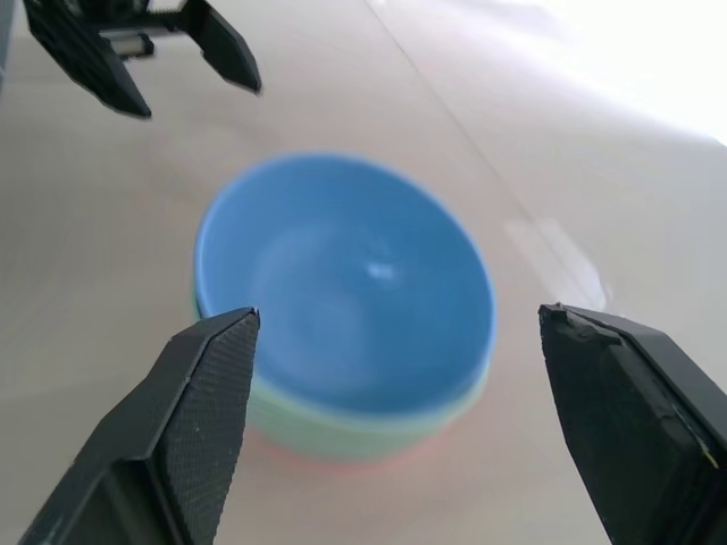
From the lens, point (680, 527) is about 61 mm away.
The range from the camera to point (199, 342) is 77 mm.
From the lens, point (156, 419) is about 60 mm away.
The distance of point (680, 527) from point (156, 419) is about 73 mm.
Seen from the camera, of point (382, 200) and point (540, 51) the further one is point (540, 51).
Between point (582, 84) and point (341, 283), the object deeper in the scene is point (582, 84).
